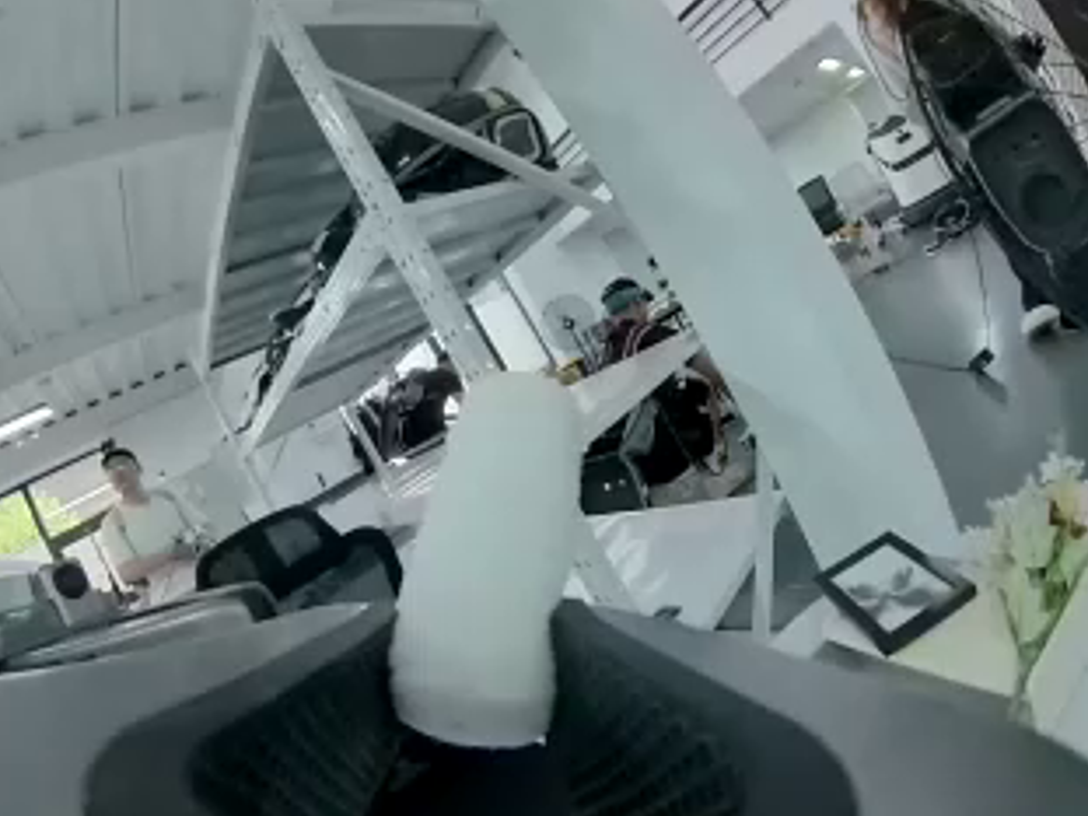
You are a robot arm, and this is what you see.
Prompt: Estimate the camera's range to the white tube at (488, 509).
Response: around 10.9 centimetres

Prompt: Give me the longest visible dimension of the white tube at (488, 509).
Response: around 8.2 centimetres

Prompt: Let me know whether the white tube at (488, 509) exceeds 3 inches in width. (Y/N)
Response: N

